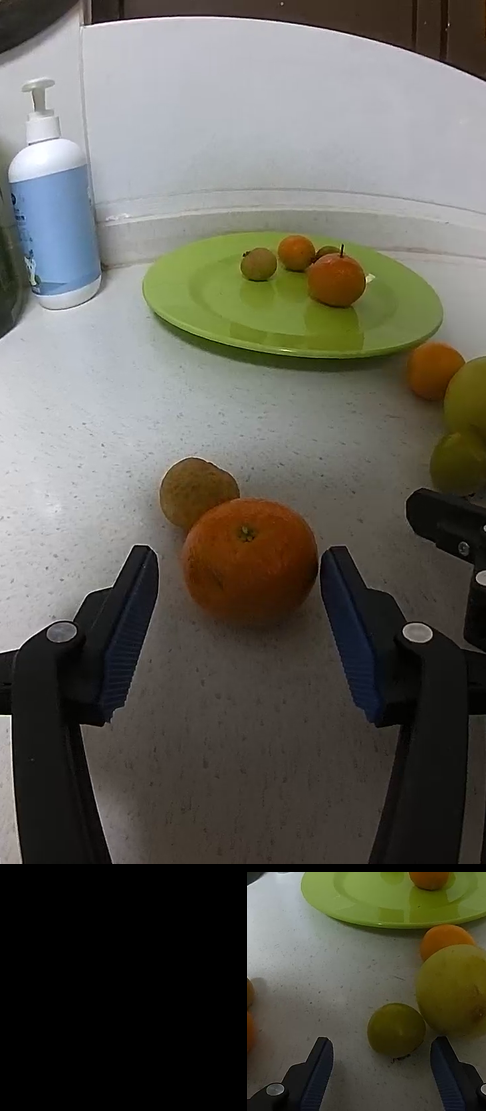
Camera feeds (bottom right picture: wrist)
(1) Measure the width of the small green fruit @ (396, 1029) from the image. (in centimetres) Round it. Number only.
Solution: 3
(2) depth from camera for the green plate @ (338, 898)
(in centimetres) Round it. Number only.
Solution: 22
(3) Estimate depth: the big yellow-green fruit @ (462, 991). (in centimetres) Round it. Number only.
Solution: 10
